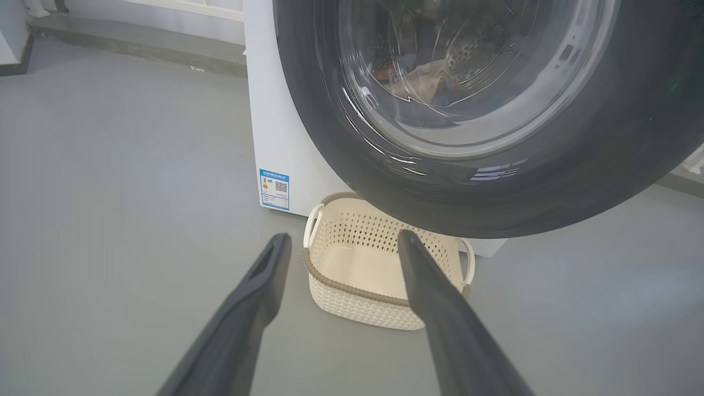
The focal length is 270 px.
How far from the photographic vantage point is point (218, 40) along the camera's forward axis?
47.42 inches

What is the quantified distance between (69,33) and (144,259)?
1321mm

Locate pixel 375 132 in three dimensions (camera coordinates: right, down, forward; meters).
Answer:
(0.038, -0.095, 0.419)

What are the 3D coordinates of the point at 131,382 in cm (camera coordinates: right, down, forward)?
(-30.5, 26.3, 35.9)

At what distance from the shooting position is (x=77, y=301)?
42.3 cm

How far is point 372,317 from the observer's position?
42.4cm

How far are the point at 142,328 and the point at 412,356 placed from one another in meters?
0.44

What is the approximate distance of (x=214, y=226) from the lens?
1.914 feet

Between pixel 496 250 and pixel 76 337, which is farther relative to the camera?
pixel 496 250

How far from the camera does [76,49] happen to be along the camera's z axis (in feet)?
3.86

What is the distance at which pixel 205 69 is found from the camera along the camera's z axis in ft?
3.89

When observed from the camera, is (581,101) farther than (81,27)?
No

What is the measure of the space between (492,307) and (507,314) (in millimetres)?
32

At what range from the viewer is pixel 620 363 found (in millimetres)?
487

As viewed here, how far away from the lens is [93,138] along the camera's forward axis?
0.74m

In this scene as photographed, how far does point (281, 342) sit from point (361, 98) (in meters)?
0.41

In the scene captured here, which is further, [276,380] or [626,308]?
[626,308]

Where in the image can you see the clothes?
[421, 83]
